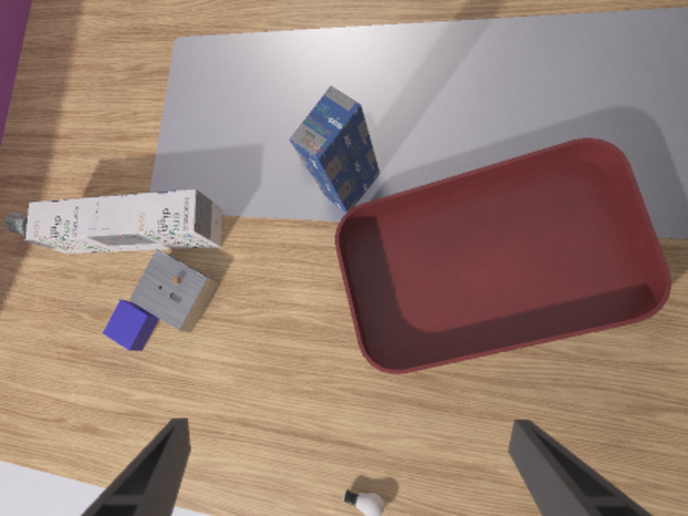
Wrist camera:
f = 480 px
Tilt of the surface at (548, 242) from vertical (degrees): 90°
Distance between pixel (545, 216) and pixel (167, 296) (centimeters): 40.9 cm
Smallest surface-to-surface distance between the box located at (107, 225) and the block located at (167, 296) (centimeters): 0.6 cm
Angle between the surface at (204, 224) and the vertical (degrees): 0°
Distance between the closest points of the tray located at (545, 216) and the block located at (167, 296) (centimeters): 15.0 cm
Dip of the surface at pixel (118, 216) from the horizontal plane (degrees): 0°
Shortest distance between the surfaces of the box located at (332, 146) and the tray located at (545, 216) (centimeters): 1.3 cm
